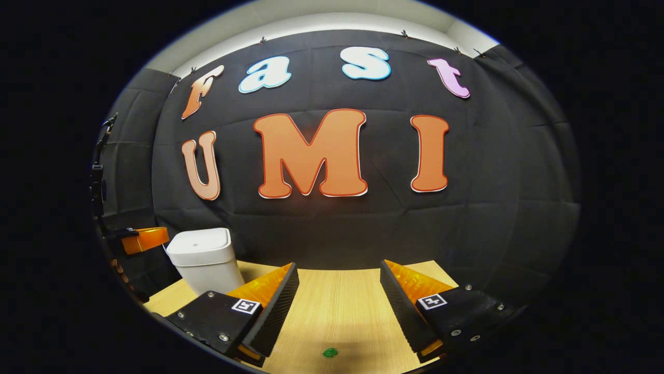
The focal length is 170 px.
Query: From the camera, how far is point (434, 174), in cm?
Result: 58.1
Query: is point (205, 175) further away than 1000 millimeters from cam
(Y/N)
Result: N
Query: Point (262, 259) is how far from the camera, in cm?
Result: 69.9
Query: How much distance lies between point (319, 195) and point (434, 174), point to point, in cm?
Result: 46.9
